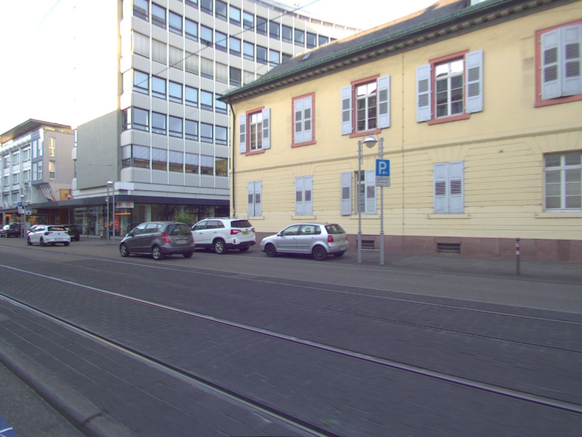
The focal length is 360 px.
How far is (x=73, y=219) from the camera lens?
123 ft

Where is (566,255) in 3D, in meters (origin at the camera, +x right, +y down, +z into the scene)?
(9.15, 1.21, 12.84)

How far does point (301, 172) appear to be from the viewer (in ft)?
63.2

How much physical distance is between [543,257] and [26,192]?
52.9 meters

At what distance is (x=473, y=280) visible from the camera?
9683 millimetres

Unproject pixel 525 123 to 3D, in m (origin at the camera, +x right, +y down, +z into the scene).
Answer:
(8.28, -3.26, 13.51)

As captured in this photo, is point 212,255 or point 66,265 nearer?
point 66,265

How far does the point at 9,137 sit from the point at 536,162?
65062 mm

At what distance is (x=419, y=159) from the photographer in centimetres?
1570

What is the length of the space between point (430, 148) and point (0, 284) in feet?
49.6

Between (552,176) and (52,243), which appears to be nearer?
(552,176)

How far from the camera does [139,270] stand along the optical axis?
34.1ft

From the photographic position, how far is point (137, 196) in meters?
30.8

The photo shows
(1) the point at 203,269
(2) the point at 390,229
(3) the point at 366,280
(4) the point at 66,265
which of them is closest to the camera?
(3) the point at 366,280

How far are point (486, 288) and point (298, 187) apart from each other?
11981 millimetres

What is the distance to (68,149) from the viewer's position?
44.4 metres

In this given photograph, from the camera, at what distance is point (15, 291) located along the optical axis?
7235 mm

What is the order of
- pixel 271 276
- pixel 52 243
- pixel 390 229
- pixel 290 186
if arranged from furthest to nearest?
pixel 52 243
pixel 290 186
pixel 390 229
pixel 271 276

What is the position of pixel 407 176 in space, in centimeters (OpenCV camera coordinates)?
(495, -176, 1597)

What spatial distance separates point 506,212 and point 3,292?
15444 millimetres

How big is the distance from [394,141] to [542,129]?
518 centimetres

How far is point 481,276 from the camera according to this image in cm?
1037

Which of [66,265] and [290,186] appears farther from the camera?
[290,186]
